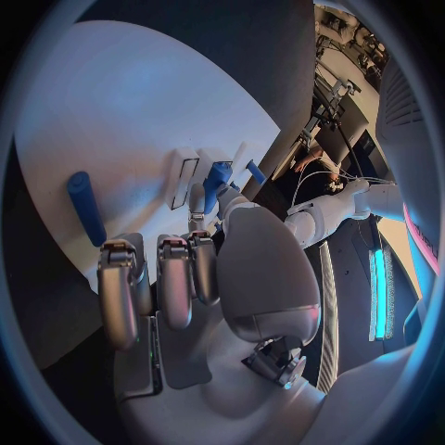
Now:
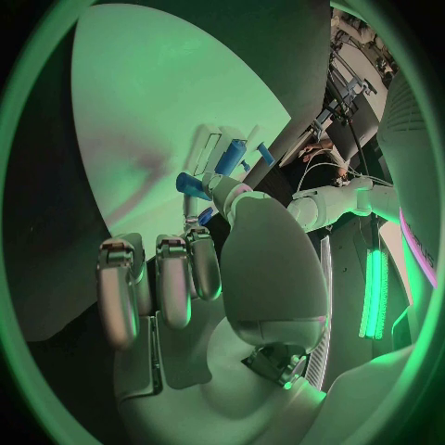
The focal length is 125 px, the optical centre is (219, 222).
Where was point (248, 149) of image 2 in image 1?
[236, 170]
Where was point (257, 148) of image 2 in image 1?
[246, 167]
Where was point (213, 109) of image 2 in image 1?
[186, 130]
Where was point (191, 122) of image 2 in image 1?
[160, 150]
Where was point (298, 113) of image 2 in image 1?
[287, 124]
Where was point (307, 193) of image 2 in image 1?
[302, 206]
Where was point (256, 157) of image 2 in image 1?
[246, 176]
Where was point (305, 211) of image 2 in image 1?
[302, 227]
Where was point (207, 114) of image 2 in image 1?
[179, 137]
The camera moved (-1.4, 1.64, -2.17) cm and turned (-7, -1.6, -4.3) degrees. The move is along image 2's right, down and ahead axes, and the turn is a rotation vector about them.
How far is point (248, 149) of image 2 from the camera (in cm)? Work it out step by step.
Same point in image 1: (236, 170)
Lens distortion: too large to triangulate
Depth ~ 21.7 cm
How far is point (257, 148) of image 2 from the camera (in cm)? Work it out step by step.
Same point in image 1: (246, 167)
Lens distortion: too large to triangulate
Depth ~ 24.2 cm
